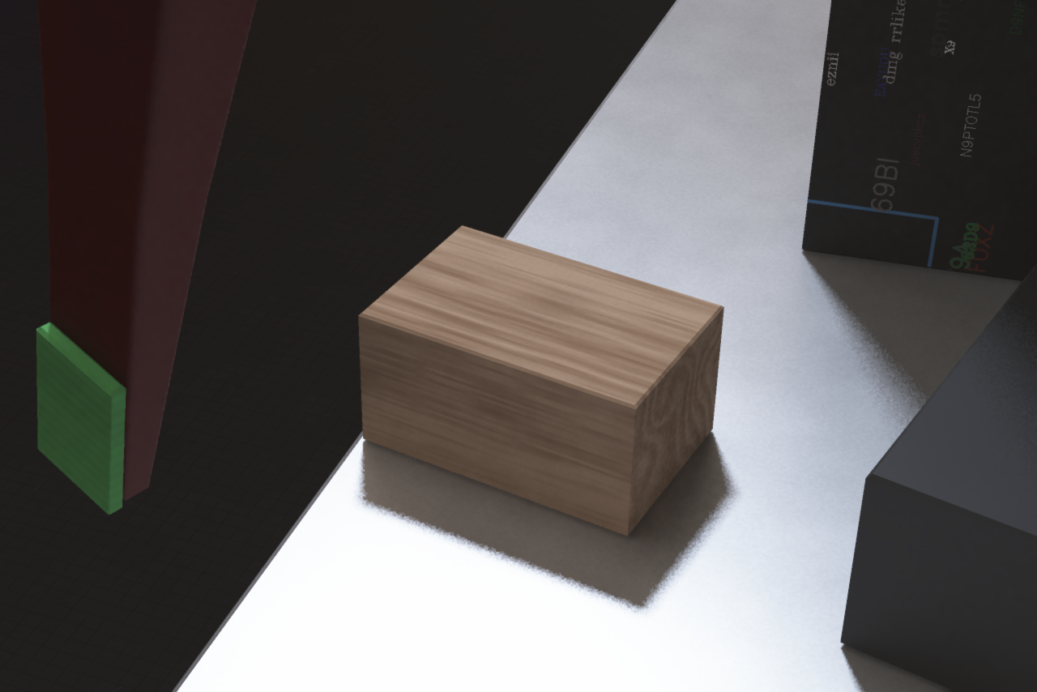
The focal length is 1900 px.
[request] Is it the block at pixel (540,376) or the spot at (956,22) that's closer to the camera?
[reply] the block at pixel (540,376)
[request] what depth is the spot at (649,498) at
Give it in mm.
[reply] 374 mm
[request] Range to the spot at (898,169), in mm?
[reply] 440 mm
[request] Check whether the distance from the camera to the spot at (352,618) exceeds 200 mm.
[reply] yes
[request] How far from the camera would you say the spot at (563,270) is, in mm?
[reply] 390 mm
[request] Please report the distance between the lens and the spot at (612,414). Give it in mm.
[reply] 355 mm
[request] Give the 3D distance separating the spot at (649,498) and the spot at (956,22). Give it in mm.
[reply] 130 mm
